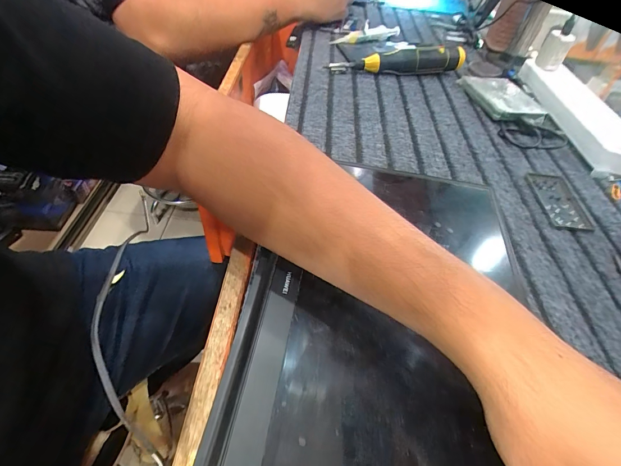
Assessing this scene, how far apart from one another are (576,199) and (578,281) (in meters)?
0.12

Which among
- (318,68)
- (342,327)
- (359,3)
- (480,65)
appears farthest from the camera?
(359,3)

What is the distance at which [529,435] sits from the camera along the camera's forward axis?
0.445 feet

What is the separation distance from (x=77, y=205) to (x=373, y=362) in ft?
4.31

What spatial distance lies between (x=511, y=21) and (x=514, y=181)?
0.43 metres

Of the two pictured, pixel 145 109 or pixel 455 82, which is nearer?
pixel 145 109

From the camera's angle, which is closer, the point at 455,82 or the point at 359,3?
the point at 455,82

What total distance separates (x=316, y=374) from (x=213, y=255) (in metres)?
0.33

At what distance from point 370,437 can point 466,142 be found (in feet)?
1.17

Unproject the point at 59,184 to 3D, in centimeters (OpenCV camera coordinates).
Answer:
(-86.8, -16.8, 110.9)

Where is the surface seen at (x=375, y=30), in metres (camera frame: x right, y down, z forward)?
(0.120, -0.371, 0.587)

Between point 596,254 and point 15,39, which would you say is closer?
point 15,39

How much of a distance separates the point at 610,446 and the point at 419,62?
518mm

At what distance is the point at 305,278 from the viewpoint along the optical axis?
0.25m

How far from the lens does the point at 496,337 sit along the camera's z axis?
0.474ft

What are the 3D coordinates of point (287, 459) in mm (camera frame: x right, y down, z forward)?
(-12, 123, 175)

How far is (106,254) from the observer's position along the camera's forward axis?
0.48m

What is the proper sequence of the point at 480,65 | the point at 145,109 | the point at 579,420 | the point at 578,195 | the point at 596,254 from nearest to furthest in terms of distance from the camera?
the point at 579,420
the point at 145,109
the point at 596,254
the point at 578,195
the point at 480,65

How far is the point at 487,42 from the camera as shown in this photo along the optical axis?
63.5cm

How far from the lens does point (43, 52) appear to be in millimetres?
156

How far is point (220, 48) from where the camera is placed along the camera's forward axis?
1.686 ft

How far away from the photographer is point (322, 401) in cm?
19.5

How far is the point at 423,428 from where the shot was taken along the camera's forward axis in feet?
0.62
